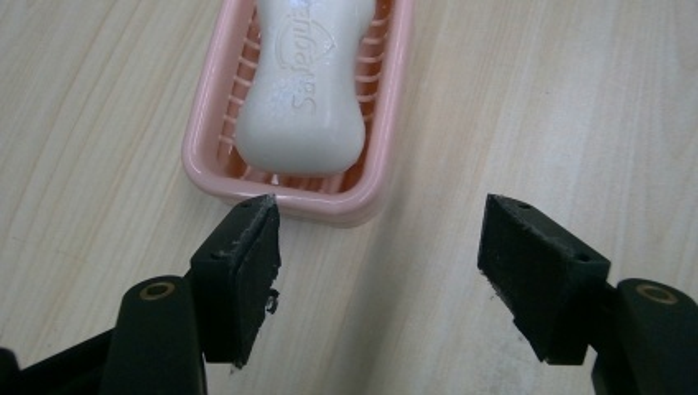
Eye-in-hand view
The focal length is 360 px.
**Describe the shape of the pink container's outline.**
It looks like a rectangle with rounded corners, though its far end is out of view.

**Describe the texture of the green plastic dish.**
The plastic dish is actually pink, not green, and it looks smooth and glossy with a ribbed, slotted inside.

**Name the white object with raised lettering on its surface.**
A bar of soap

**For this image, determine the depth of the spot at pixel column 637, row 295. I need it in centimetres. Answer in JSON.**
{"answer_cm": 6.4}

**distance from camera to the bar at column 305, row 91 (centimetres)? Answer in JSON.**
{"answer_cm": 13.0}

